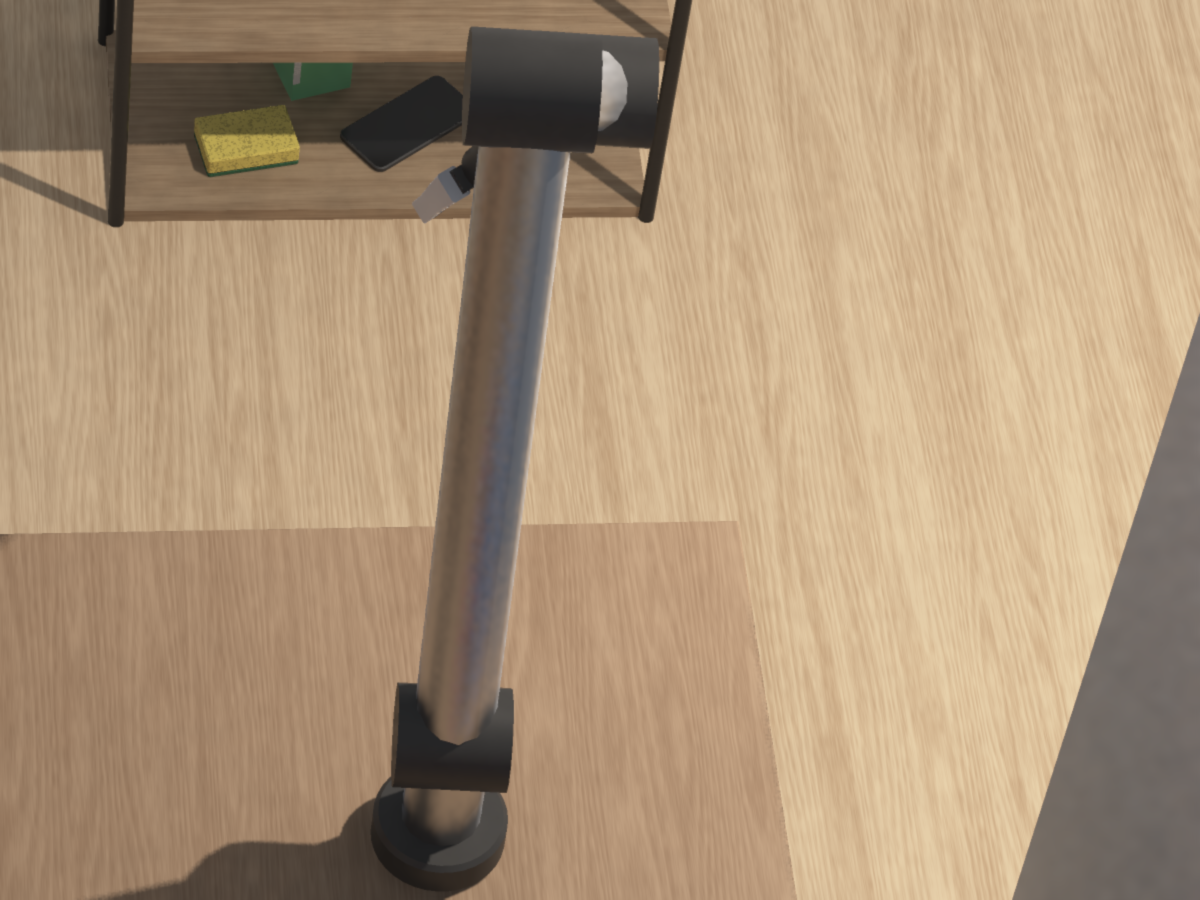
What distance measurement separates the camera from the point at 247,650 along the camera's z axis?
3924 mm

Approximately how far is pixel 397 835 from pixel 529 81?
791 millimetres

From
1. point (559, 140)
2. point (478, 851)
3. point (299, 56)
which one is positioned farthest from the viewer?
point (299, 56)

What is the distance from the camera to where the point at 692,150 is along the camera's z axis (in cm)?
550.2

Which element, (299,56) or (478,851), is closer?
(478,851)

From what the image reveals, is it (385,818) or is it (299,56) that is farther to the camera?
(299,56)

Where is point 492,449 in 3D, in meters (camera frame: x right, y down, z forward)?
(-0.078, 0.000, 3.465)

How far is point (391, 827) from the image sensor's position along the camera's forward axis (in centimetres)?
378.8

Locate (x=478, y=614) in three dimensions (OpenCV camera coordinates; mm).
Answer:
(-91, 124, 3583)

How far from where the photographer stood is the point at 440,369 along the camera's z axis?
5258 millimetres

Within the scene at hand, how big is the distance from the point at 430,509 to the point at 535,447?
148mm

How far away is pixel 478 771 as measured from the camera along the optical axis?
3689mm

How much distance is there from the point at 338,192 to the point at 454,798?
1751 mm

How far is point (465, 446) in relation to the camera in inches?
136.64

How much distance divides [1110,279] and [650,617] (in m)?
1.591

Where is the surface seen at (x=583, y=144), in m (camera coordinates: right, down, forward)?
(-0.011, -0.209, 3.260)

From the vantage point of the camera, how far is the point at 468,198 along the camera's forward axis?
17.701 ft

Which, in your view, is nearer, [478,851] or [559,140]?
[559,140]

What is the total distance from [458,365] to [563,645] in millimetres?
579

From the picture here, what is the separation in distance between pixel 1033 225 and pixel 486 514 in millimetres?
2085

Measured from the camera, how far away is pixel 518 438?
3.467m

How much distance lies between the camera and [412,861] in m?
3.772

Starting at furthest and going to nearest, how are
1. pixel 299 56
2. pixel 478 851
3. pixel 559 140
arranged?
pixel 299 56 → pixel 478 851 → pixel 559 140
